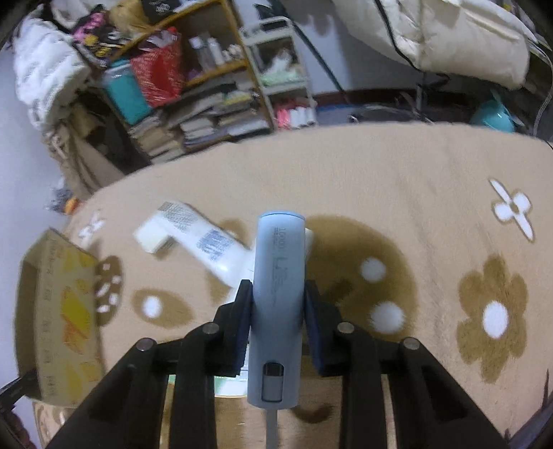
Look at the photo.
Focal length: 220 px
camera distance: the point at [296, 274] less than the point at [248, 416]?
yes
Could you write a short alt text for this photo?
A black gripper reaches toward a pale blue-grey object and some white items on a beige surface with a flower pattern, with a cluttered shelf behind.
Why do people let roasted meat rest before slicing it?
Resting helps the meat hold on to its juices, so less runs out when it's cut.
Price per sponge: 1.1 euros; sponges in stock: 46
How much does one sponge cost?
One sponge costs 1.1 euros.
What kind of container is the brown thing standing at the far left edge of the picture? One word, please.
Box
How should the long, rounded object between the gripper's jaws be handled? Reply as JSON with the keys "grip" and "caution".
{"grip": "Close the jaws gently on its two long sides", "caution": "Avoid squeezing hard or letting it slip and fall"}
